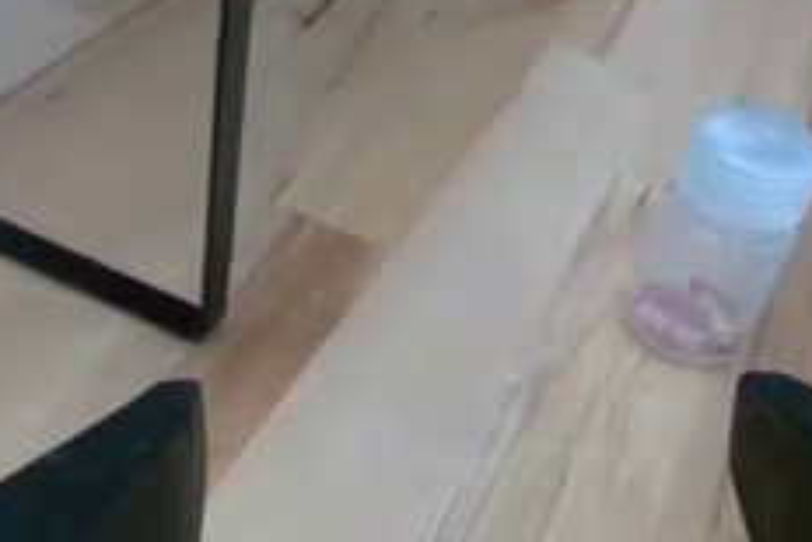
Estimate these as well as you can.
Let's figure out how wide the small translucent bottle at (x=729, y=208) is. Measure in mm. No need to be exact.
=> 35
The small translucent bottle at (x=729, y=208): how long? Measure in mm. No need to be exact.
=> 68
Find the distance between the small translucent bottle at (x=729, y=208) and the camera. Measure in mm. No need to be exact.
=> 269
